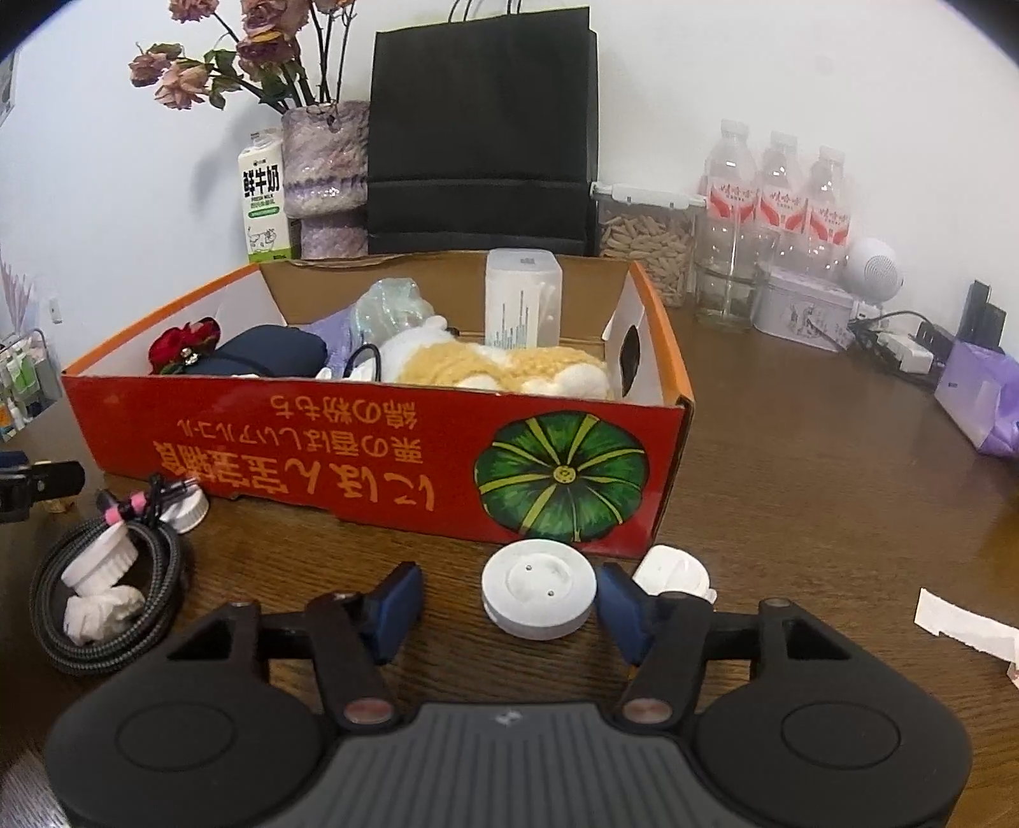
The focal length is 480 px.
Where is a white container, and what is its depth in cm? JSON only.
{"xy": [521, 280], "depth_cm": 23.7}
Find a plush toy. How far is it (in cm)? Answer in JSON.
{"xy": [426, 355], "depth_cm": 20.1}
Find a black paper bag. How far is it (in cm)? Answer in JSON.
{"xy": [483, 136], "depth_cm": 41.1}
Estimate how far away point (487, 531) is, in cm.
18.4
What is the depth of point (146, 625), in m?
0.13
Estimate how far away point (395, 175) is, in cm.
45.5
